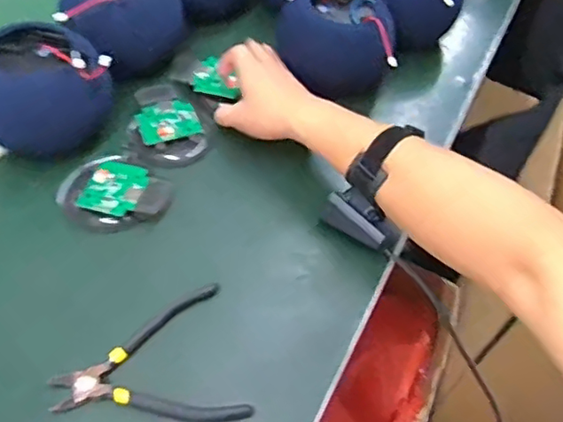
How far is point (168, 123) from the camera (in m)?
0.605
